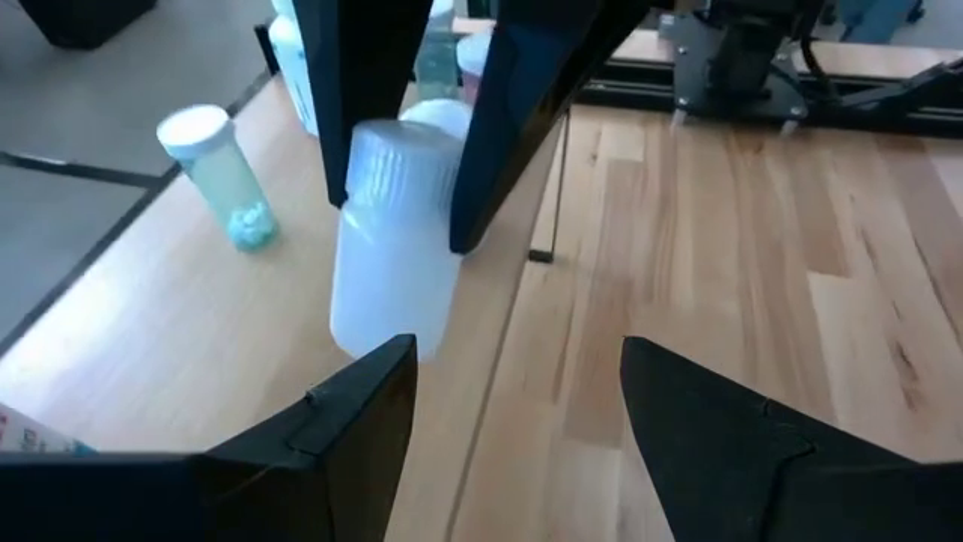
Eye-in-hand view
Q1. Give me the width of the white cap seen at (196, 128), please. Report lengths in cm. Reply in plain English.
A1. A gripper closing on the white cap seen at (196, 128) needs an opening of about 2.7 centimeters.

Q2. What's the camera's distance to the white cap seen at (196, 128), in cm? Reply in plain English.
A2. Measured from the camera, the white cap seen at (196, 128) is 18.9 centimeters away.

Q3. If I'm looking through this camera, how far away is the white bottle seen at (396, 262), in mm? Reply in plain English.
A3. The camera is separated from the white bottle seen at (396, 262) by 120 millimeters.

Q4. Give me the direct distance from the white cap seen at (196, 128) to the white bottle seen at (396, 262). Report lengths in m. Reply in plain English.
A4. The white cap seen at (196, 128) and the white bottle seen at (396, 262) sit about 0.126 meters from each other.

